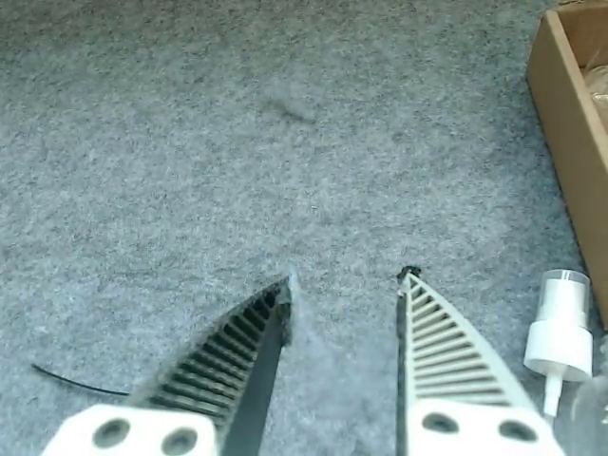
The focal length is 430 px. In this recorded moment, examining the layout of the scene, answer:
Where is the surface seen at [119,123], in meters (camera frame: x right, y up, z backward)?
(-0.118, 0.066, -0.275)

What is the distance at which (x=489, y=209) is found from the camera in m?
0.21

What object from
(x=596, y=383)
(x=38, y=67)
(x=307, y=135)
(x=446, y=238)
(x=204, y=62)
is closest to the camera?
(x=596, y=383)

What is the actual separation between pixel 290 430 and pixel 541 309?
0.12m

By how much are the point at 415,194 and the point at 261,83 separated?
4.86 inches

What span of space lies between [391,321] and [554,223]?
3.58 inches

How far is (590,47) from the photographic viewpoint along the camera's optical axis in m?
0.22

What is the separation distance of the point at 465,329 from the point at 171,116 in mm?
231

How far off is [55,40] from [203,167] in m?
0.18

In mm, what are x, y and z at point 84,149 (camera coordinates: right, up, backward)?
(-137, 49, -270)

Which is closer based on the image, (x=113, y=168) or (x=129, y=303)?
(x=129, y=303)

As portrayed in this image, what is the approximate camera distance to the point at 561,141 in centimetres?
20.2

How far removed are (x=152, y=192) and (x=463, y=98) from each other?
185mm

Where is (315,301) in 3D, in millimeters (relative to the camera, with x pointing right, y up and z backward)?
(6, -35, -204)

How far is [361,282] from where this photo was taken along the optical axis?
205 millimetres

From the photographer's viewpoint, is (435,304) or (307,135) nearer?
(435,304)

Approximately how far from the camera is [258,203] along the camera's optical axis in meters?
0.23

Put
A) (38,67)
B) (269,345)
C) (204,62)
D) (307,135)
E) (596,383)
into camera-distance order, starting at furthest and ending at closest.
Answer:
(38,67) → (204,62) → (307,135) → (596,383) → (269,345)

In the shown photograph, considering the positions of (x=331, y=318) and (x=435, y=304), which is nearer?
(x=435, y=304)

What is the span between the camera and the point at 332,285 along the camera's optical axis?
0.677 ft

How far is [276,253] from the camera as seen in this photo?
8.60 inches

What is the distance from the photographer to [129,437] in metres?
0.07

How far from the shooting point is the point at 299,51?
11.04 inches
